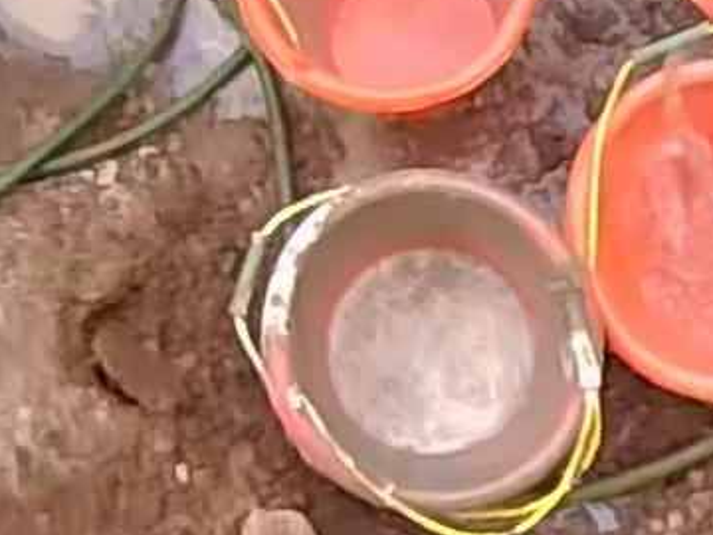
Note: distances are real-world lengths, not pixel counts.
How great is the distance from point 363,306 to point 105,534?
1.079 ft

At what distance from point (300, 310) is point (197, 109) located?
423 millimetres

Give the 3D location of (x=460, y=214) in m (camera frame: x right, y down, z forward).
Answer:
(0.096, -0.048, 1.286)

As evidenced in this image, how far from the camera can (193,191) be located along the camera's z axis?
1.547m

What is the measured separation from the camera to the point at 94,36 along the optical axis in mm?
1659

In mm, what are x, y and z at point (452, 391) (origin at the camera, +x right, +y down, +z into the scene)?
(96, 121, 1389)

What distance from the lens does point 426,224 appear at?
1302 millimetres

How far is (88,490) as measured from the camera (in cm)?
140.5

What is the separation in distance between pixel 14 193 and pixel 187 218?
0.618ft

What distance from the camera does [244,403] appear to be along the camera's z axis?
148.3 centimetres

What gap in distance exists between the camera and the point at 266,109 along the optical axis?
1.584m

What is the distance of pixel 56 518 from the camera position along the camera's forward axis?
139.8 cm

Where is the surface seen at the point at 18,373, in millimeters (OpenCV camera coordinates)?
(-332, 104, 1457)

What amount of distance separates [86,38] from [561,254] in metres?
0.685

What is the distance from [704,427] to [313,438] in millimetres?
450

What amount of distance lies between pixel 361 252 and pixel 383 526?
28.4 cm

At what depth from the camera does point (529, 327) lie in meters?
1.387

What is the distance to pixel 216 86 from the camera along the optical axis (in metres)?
1.620
